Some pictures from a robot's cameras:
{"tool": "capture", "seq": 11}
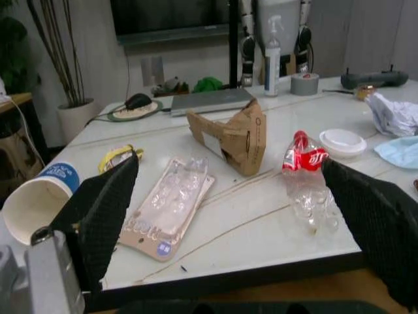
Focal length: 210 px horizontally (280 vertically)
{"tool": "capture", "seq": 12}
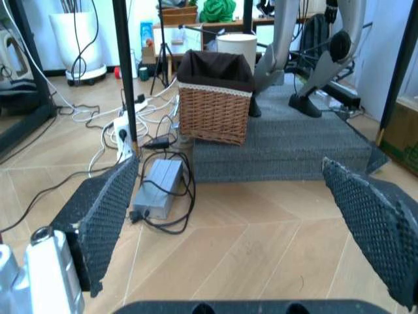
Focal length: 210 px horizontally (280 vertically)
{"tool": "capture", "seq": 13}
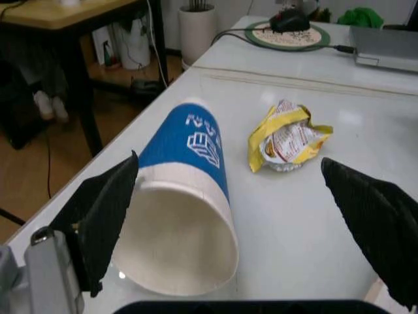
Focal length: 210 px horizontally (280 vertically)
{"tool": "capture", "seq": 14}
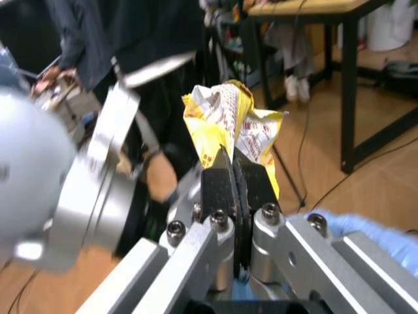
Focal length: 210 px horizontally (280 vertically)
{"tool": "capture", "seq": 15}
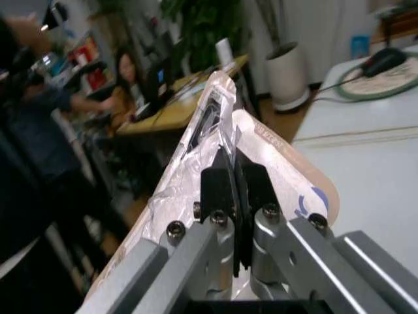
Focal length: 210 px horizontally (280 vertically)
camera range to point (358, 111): 0.54 meters
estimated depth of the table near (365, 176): 0.40 meters
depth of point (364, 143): 0.46 meters
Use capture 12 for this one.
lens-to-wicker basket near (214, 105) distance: 0.88 meters
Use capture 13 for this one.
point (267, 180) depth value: 0.23 meters
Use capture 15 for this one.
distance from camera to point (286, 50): 2.31 meters
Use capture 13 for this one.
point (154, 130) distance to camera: 0.30 meters
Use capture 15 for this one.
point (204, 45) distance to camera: 2.50 meters
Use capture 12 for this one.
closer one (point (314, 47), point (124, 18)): point (124, 18)
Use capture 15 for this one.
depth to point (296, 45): 2.22 meters
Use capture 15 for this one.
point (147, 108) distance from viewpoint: 1.70 meters
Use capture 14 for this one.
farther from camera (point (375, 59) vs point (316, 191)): point (375, 59)
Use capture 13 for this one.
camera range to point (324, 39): 0.52 meters
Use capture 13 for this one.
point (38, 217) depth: 0.21 meters
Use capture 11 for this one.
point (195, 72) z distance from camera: 2.57 meters
